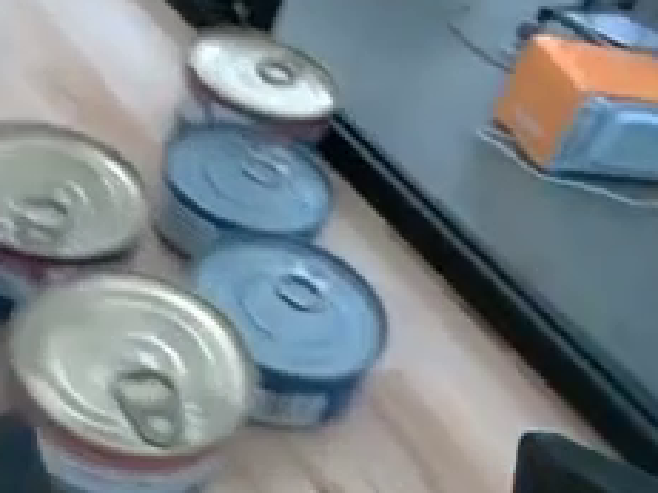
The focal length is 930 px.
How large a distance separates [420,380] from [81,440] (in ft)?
0.604

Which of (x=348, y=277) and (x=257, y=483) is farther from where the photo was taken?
(x=348, y=277)

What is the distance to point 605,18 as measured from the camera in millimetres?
3154

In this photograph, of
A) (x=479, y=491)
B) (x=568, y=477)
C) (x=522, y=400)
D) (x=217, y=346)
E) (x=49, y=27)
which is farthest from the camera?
(x=49, y=27)

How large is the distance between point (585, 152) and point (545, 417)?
7.439 ft

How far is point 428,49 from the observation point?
9.869ft

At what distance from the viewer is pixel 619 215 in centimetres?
259.5

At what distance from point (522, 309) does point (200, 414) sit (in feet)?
0.698

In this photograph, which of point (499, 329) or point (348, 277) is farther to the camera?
point (499, 329)

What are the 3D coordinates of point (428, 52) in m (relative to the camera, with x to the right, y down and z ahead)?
(0.298, -0.599, 2.988)

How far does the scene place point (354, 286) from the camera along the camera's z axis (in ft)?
1.318

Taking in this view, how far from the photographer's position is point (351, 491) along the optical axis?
1.163 feet

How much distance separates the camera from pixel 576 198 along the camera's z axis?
2.587m

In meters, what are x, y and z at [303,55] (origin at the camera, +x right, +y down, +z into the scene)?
(-0.016, -0.109, 0.541)

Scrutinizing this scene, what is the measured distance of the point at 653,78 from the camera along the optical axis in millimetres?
2726

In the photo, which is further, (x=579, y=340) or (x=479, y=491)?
(x=579, y=340)

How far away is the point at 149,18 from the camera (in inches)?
23.88

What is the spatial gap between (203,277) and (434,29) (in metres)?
2.893

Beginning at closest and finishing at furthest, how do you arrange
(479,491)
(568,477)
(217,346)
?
(568,477)
(217,346)
(479,491)

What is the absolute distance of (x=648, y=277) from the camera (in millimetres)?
2389

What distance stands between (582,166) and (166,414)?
245.7 centimetres

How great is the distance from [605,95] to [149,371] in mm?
2381

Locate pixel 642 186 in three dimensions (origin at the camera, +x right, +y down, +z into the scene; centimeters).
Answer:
(87.7, -16.4, 277.4)
